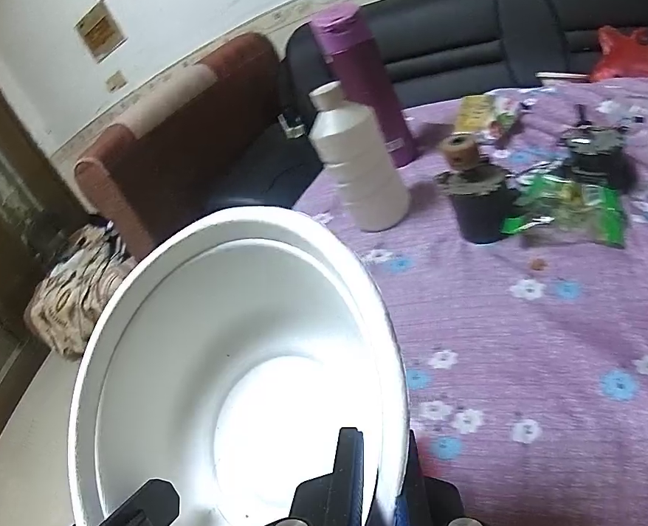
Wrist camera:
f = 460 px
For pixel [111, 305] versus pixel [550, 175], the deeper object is pixel [550, 175].
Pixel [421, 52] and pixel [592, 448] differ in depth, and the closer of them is pixel [592, 448].
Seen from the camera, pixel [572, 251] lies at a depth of thirty-four centimetres.
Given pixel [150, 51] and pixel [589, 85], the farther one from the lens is pixel [150, 51].
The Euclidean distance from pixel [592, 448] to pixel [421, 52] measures one hundred forty-three centimetres.
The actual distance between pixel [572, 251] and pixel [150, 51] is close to two hundred thirty-six centimetres.
